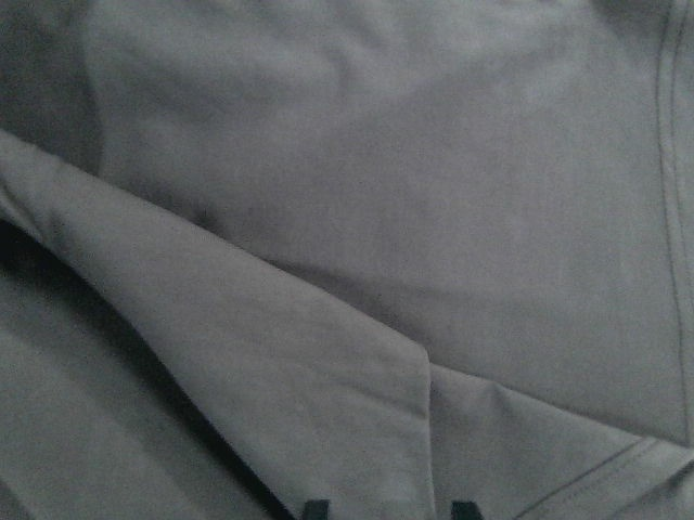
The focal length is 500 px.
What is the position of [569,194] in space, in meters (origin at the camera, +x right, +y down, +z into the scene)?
(0.090, -0.026, 0.204)

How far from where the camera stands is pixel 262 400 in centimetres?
16.8

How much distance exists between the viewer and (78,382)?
0.17 meters

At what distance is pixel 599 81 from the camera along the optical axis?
214mm

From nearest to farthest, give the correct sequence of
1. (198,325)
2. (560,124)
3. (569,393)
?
(198,325) < (569,393) < (560,124)

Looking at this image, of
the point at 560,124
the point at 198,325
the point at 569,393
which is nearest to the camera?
the point at 198,325

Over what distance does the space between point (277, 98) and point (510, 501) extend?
0.18 meters

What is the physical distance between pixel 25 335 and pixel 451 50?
198 millimetres

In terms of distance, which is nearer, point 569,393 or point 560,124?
point 569,393

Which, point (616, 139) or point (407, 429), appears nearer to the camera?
point (407, 429)

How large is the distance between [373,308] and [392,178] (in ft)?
0.17

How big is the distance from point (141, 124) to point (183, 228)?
51mm

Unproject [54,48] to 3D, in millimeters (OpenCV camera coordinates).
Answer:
(-115, -83, 196)

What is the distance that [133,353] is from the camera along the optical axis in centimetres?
17.9

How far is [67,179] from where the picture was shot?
0.18m

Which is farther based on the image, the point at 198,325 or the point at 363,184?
the point at 363,184

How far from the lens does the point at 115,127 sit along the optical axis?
7.60 inches

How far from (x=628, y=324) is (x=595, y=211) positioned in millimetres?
46

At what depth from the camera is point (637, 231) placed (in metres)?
0.20

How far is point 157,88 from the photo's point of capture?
19.7 centimetres

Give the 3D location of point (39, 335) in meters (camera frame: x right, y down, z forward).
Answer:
(-0.110, 0.027, 0.178)

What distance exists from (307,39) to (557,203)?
122 millimetres

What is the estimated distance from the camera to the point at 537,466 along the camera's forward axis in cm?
18.3
